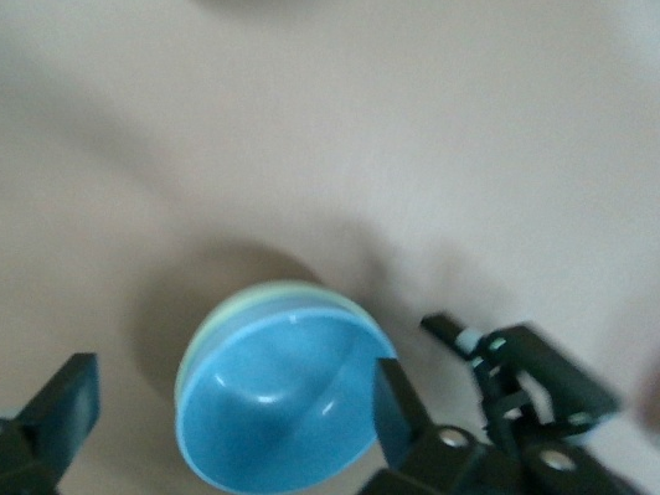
* **left or right from the gripper to the blue bowl located at (x=282, y=402):** Right.
* **forward distance from the gripper tips along the tool axis to the blue bowl located at (x=282, y=402):** 15.5 cm.
* **Wrist image vertical direction from the gripper axis for the blue bowl located at (x=282, y=402):** Down.
